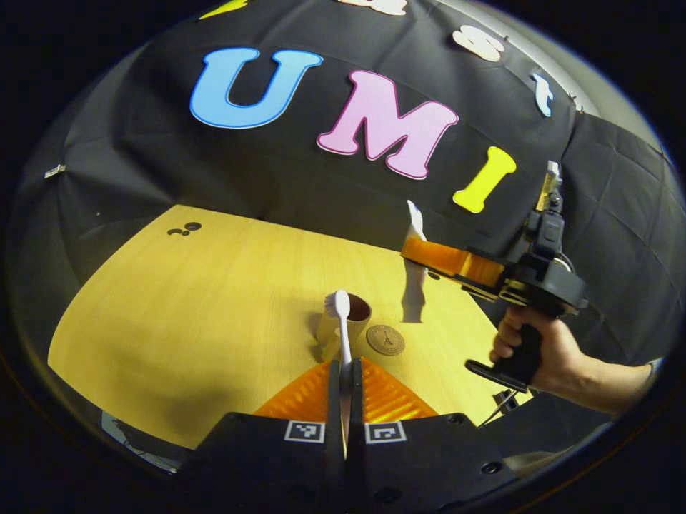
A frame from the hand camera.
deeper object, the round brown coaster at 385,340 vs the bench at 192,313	The round brown coaster
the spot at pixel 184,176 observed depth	54.0 cm
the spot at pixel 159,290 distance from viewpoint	34.2 cm
